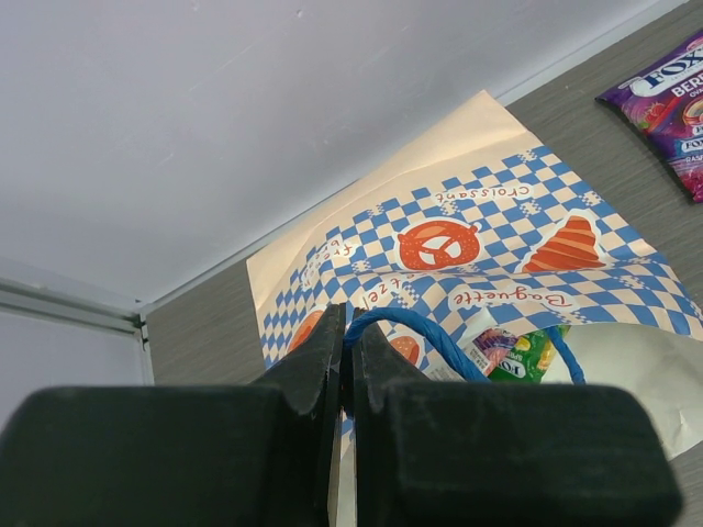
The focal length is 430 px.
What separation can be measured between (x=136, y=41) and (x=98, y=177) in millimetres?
161

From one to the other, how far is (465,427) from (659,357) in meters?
0.424

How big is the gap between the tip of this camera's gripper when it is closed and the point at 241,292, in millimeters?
475

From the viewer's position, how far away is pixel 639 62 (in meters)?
0.473

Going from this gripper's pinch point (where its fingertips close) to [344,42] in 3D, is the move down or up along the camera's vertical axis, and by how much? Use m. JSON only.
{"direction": "up", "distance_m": 0.234}

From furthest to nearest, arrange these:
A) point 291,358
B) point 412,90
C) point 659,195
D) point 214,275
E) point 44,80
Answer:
point 214,275 > point 412,90 > point 659,195 > point 44,80 > point 291,358

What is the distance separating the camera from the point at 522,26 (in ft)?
1.527

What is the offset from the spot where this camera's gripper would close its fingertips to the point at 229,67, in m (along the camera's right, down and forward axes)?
(-0.112, -0.201, 0.247)

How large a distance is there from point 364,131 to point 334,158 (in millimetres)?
51

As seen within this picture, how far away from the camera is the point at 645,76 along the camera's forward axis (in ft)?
1.457

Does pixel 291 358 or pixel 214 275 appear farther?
pixel 214 275

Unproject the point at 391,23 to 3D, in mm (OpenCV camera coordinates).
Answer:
(39, -235, 414)

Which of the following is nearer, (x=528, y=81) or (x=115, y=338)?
(x=528, y=81)

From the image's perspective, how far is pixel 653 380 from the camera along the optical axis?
362 mm

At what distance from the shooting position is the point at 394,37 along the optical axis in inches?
16.89

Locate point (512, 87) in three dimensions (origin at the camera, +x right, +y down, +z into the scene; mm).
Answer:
(197, -219, 524)

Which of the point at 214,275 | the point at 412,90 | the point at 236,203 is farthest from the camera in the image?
the point at 214,275

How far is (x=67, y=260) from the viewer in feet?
1.763

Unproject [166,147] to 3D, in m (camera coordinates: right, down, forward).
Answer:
(-0.194, -0.123, 0.447)

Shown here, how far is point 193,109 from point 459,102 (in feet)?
1.025

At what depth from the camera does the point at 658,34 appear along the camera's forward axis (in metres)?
0.474

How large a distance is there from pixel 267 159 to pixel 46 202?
23.9cm

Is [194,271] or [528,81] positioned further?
[194,271]

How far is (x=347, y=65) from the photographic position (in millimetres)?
437

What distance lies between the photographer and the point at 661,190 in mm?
426

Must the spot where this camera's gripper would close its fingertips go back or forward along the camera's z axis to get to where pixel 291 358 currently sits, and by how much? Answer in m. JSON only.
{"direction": "back", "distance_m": 0.054}

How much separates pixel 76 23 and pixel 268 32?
0.491 feet
